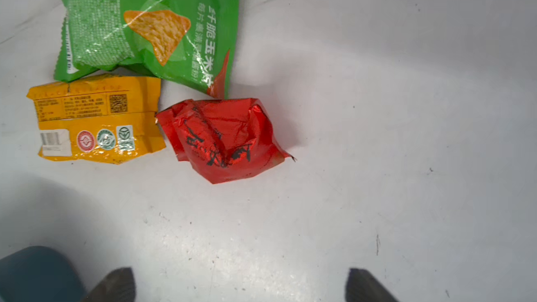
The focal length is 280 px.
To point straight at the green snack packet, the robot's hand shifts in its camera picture up.
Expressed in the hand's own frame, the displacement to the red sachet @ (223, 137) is 14 millimetres to the left, 3 millimetres up and 94 millimetres forward.
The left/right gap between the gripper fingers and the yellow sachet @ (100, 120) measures 106 millimetres to the left.
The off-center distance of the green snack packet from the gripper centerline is 59 millimetres to the left.
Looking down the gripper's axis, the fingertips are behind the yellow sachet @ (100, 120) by 119 millimetres.
